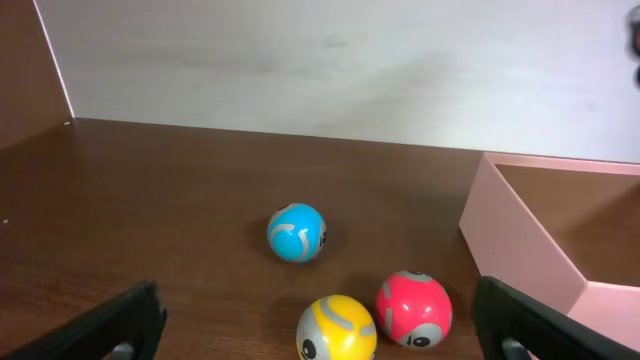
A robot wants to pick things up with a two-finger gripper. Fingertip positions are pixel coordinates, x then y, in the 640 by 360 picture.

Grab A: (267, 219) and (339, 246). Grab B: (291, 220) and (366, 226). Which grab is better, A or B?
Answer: A

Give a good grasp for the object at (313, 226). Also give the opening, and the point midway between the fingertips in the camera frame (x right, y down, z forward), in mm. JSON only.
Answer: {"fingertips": [[257, 235], [337, 239]], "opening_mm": 83, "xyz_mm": [-24, 58, 338]}

